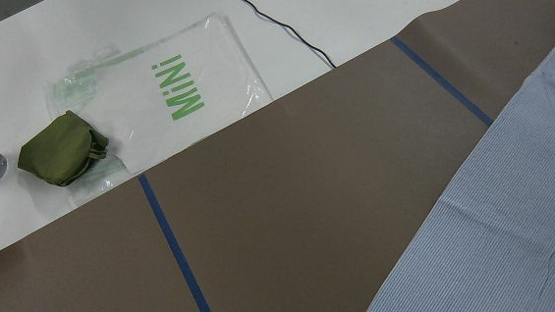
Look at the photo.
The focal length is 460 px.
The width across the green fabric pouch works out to 0.112 m.
